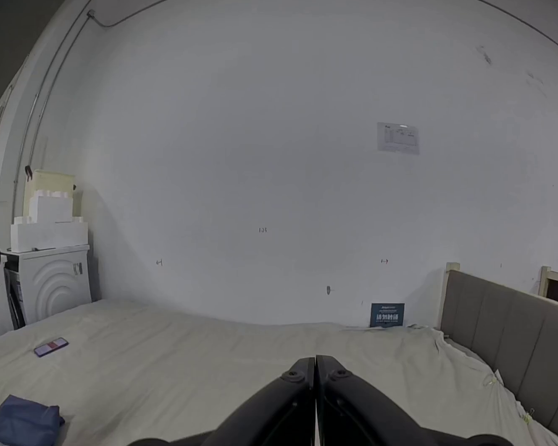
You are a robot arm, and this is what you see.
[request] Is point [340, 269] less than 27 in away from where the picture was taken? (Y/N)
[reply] N
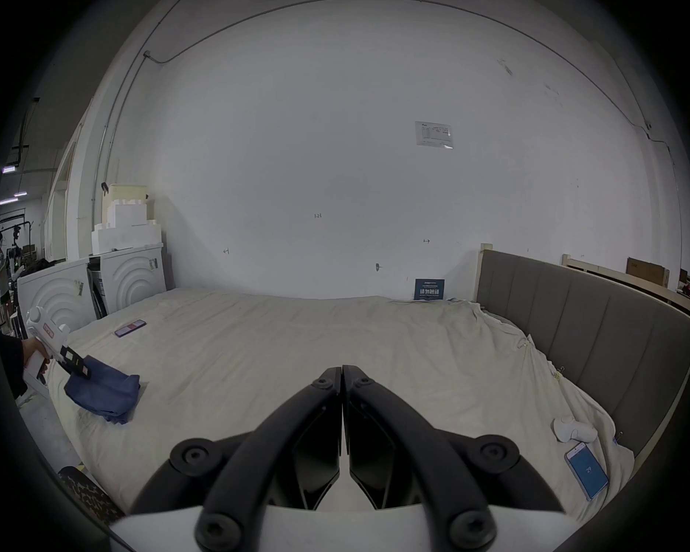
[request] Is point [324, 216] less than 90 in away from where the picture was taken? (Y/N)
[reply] Y
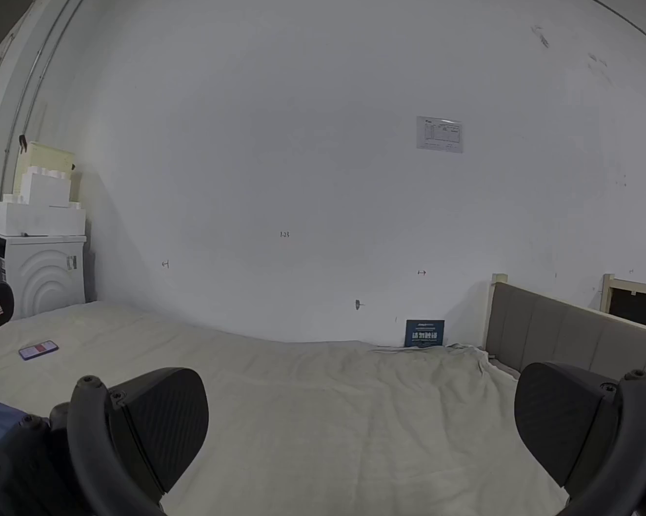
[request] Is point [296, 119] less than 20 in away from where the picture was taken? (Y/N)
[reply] N
